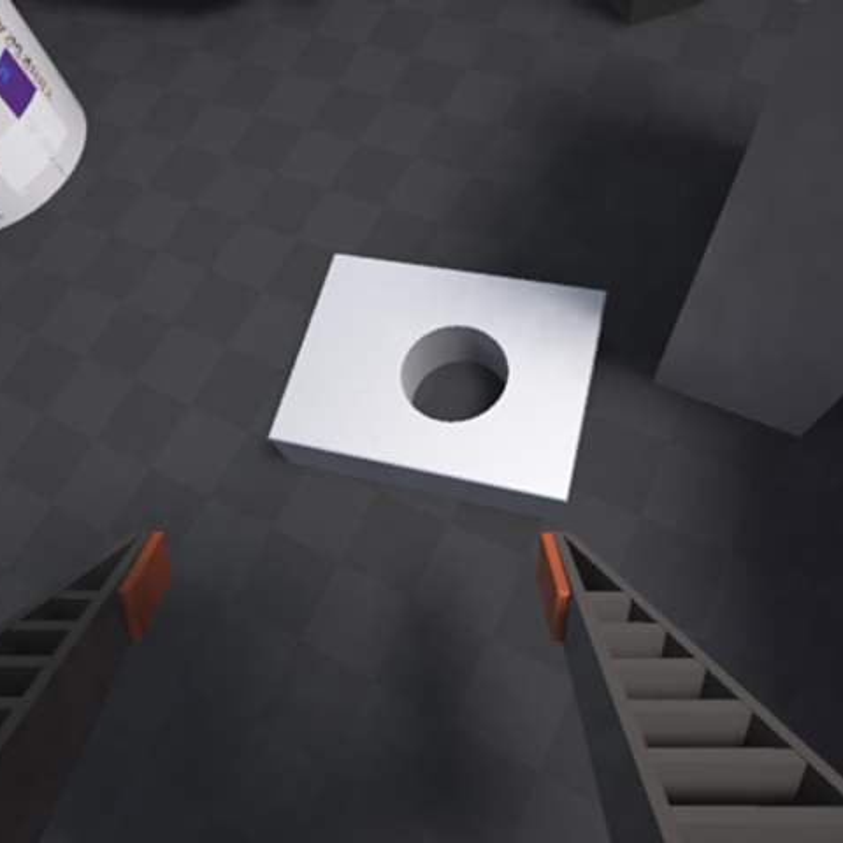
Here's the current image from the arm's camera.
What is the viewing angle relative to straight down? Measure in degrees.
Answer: 24 deg
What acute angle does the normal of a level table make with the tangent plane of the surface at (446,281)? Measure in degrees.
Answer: 90 deg
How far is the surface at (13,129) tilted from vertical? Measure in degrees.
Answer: 2 deg
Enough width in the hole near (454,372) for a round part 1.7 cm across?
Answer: Yes
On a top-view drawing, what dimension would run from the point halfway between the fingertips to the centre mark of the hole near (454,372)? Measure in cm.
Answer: 5.9 cm
